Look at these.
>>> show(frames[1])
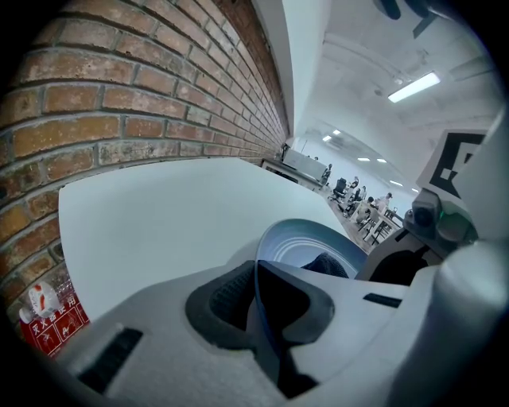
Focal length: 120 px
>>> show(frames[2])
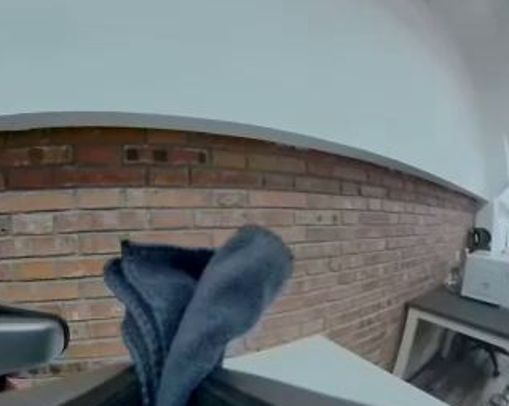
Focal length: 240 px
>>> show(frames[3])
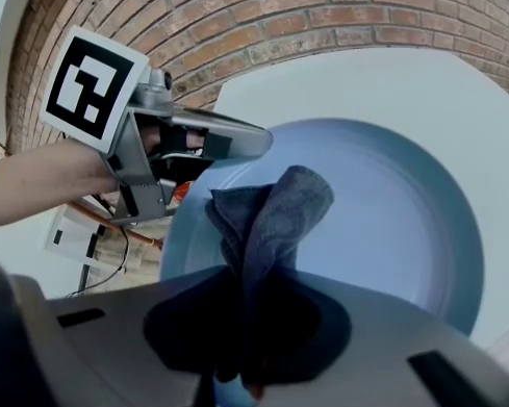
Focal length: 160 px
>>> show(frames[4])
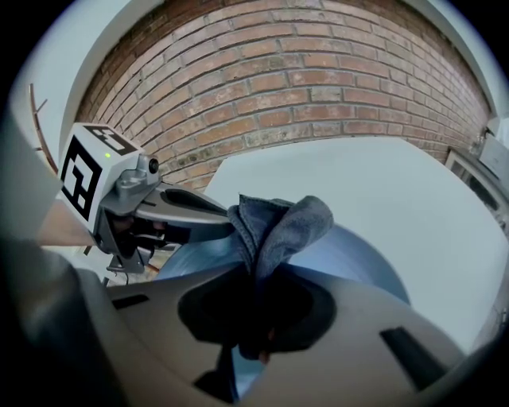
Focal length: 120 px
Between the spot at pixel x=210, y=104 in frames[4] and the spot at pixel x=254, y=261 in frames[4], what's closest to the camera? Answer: spot at pixel x=254, y=261 in frames[4]
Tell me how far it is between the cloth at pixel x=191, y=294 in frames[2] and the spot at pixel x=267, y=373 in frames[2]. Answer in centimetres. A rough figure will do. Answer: 72
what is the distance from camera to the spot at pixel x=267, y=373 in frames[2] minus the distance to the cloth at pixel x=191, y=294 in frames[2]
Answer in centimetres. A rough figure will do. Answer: 54
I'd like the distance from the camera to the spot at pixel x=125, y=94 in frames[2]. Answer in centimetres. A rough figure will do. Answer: 44
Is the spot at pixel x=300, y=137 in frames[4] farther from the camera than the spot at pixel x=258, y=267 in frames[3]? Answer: yep
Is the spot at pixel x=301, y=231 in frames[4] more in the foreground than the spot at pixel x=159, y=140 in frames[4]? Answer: yep
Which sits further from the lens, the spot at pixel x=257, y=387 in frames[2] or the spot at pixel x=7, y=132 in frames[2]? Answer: spot at pixel x=7, y=132 in frames[2]
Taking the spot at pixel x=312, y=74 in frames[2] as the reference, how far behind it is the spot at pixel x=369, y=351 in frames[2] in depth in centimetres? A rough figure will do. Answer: 41
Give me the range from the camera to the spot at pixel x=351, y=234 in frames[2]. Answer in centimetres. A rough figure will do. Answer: 102
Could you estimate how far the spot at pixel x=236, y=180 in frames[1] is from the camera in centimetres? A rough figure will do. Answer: 40
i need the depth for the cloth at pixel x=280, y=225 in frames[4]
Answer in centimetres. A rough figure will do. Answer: 10
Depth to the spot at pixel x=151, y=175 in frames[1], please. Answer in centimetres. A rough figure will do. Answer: 23
